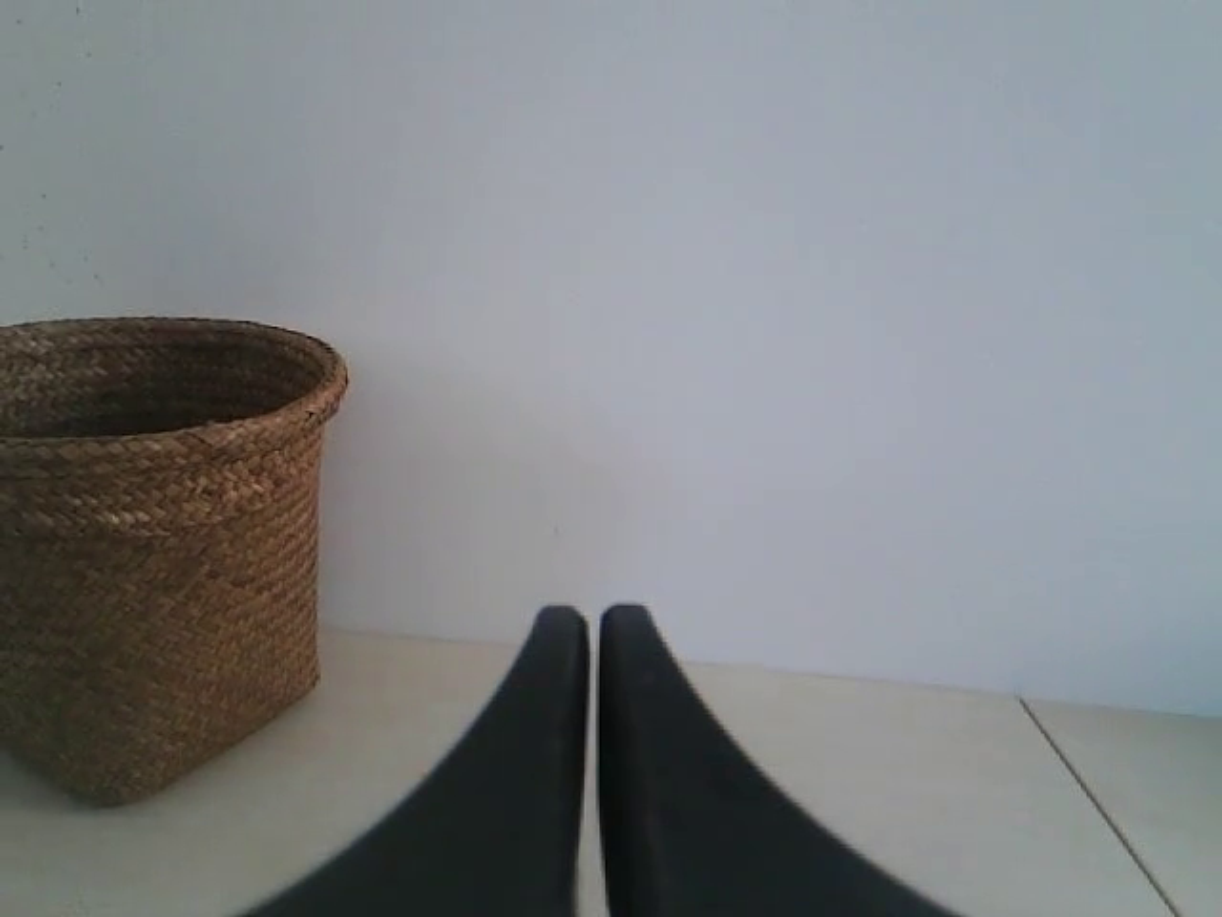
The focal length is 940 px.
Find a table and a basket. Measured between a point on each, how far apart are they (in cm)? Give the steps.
Table: at (1098, 805), depth ~ 63.8 cm
Basket: at (153, 545), depth ~ 49.1 cm
Gap across the image ~ 59.7 cm
Depth gap = 63.8 - 49.1 = 14.7 cm
Straight-line distance = sqrt(gap across the image**2 + depth gap**2) = sqrt(59.7**2 + 14.7**2) = 61.5 cm
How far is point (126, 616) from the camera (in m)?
0.501
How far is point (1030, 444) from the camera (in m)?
0.674
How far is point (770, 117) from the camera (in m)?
0.598
